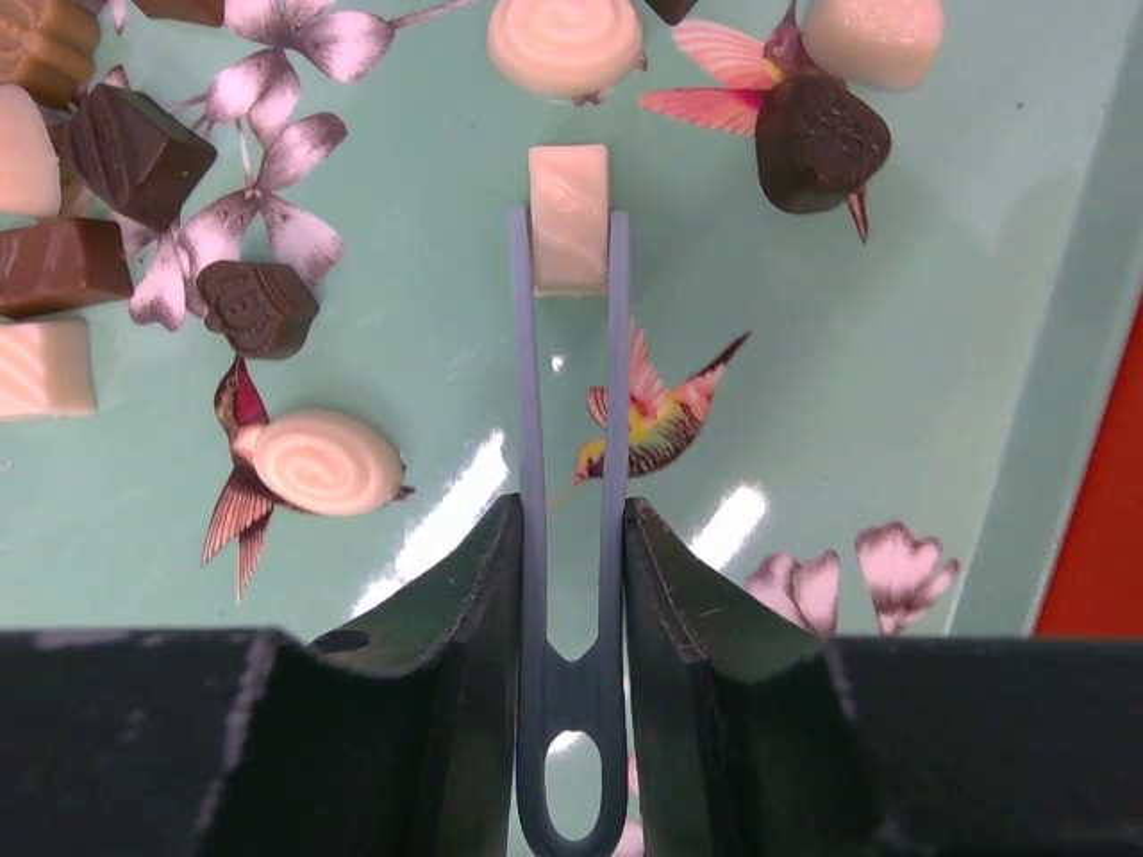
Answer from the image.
Measured across, the cream bar near (568, 197) comes to 1.7 centimetres.
The segment joining the cream bar near (568, 197) and the brown rectangular chocolate near (58, 263) has a length of 12.8 centimetres.
In real life, the cream bar near (568, 197) is about 3.3 centimetres long.
The photo places the dark chocolate near (824, 141) at a depth of 16.3 centimetres.
Measured in 3D, the distance from the tray near (886, 456) to the dark chocolate near (824, 141) is 8.3 centimetres.
